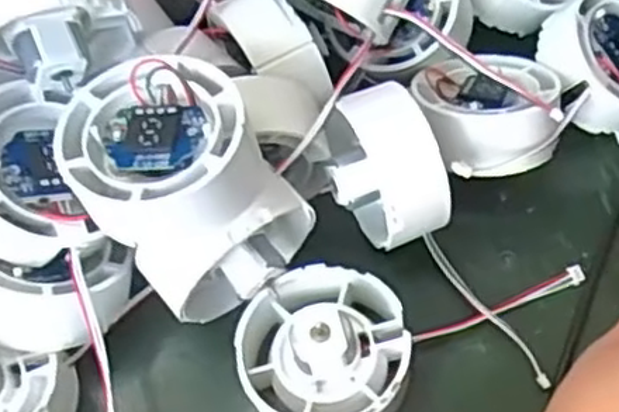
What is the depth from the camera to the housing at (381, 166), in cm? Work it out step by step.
Edge pixels: (358, 92), (409, 242)
True span across the line of sight ≈ 5.5 cm
Apparent span = √((409 − 358)² + (242 − 92)²) = 158 px
Focal length ≈ 860 px
Distance = focal length × true span ÷ apparent span = 860 × 5.5 ÷ 158 = 29.9 cm
